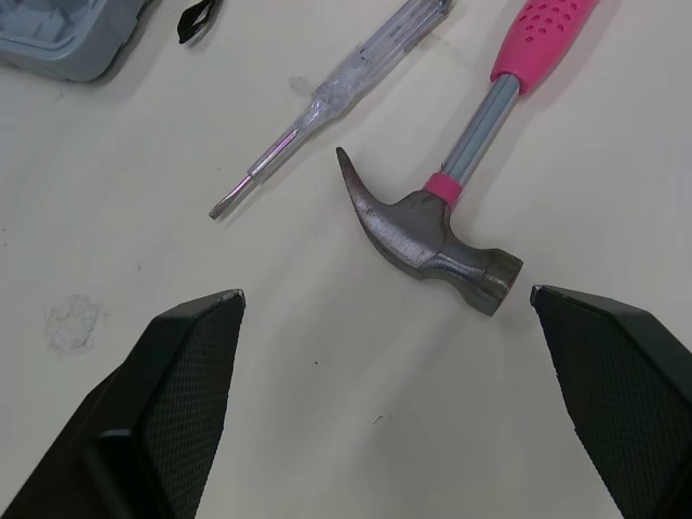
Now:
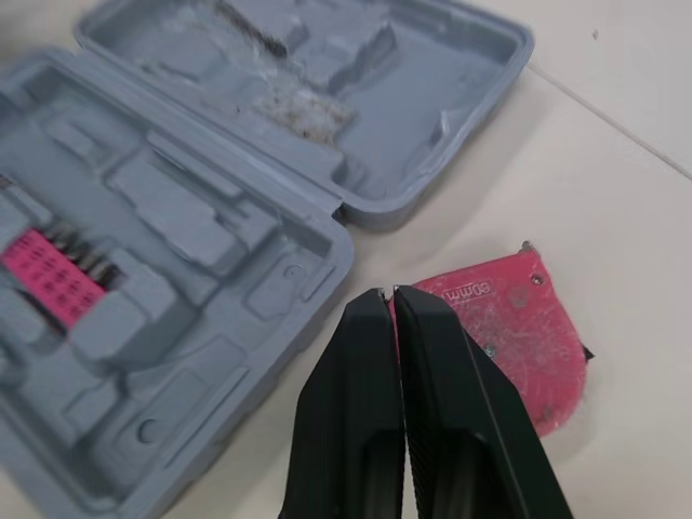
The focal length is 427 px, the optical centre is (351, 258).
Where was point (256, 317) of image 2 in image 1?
out of view
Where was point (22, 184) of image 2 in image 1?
out of view
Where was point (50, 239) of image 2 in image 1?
out of view
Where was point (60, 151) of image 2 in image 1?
out of view
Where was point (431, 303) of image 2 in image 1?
on the gripper
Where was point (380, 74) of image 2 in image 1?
out of view
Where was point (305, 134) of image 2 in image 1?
out of view
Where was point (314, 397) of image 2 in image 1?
on the gripper
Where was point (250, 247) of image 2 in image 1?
out of view
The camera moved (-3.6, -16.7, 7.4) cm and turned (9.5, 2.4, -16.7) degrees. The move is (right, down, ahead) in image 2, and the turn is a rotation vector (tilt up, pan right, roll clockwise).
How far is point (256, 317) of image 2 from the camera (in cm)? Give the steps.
Same point in image 1: out of view, so can't triangulate
Estimated depth ≈ 16.1 cm
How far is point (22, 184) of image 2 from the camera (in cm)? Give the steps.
Same point in image 1: out of view, so can't triangulate
Estimated depth ≈ 19.4 cm
